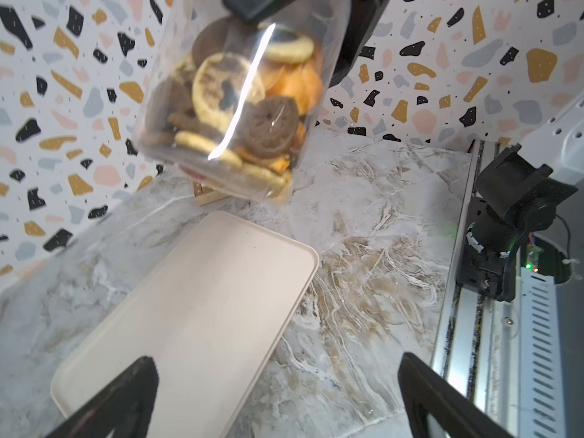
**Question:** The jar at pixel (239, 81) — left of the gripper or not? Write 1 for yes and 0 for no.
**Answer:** 1

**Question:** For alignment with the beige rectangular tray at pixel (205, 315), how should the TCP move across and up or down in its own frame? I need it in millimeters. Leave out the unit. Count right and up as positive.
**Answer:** (-114, -204)

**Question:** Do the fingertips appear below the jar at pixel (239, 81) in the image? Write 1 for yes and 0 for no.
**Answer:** 1

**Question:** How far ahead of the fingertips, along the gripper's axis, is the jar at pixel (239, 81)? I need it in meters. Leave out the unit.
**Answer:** 0.053

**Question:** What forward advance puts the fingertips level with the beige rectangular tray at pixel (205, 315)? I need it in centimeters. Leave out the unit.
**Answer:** 22.7

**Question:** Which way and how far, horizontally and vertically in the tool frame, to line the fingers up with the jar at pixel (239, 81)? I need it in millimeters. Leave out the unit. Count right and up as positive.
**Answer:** (-16, 93)

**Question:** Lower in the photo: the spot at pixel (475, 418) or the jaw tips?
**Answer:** the spot at pixel (475, 418)

